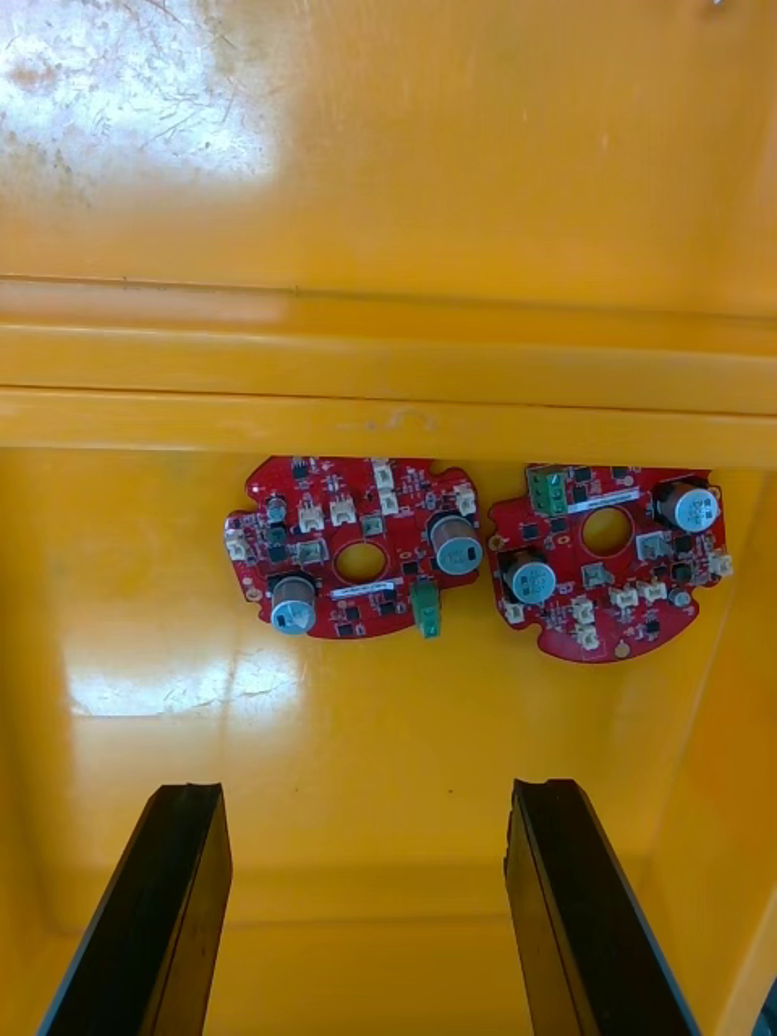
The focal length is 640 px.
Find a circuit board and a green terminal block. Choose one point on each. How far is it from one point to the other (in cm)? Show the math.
Circuit board: at (538, 556), depth ~ 23.3 cm
Green terminal block: at (424, 599), depth ~ 23.8 cm
Offset across the image ~ 4.4 cm
Depth offset = 23.8 - 23.3 = 0.5 cm
Total distance = sqrt(offset across the image**2 + depth offset**2) = sqrt(4.4**2 + 0.5**2) = 4.4 cm
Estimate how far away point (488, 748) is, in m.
0.29
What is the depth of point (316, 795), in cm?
29.0
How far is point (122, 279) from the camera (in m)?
0.20
